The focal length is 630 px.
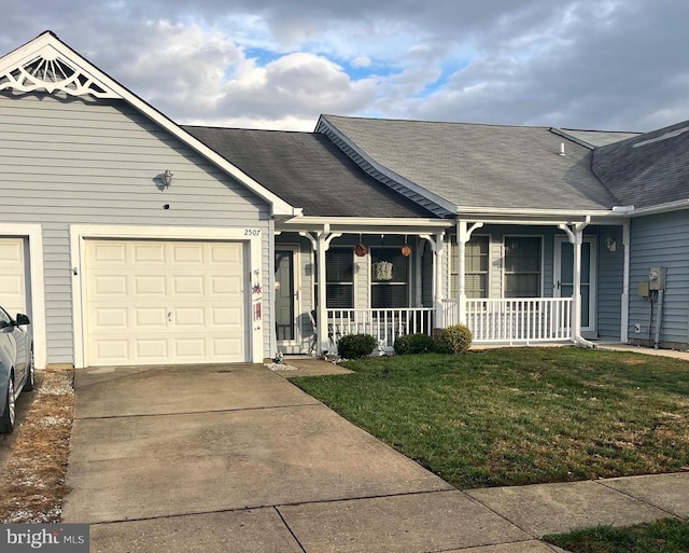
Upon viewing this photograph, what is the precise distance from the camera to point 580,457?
5.59 m

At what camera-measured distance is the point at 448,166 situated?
49.7ft

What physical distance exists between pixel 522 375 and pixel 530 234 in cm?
559

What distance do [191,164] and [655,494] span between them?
839 centimetres

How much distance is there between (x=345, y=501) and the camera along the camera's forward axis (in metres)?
4.53

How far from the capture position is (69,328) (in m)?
10.1

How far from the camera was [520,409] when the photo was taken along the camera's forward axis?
7.46 meters

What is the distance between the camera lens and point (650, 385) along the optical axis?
891cm

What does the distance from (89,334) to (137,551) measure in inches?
286

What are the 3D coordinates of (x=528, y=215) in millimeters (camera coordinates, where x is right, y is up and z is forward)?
(3812, 1275, 13000)

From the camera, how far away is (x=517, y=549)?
12.4ft

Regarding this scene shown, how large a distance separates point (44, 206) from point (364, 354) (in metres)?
6.11

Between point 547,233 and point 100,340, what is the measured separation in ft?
32.6

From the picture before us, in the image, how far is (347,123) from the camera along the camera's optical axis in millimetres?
17375

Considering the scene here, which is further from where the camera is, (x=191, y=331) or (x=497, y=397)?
(x=191, y=331)

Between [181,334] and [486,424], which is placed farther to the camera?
[181,334]

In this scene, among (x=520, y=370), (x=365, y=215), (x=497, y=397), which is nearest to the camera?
(x=497, y=397)

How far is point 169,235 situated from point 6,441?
5089 mm

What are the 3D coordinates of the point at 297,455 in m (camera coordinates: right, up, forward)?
(-0.42, -1.60, 5.62)

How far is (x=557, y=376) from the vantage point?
956 cm

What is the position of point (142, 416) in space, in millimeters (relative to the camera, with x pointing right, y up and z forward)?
(-2265, -1570, 7023)

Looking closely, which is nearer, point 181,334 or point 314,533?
point 314,533

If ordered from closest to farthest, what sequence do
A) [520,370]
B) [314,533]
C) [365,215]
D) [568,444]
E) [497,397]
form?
1. [314,533]
2. [568,444]
3. [497,397]
4. [520,370]
5. [365,215]
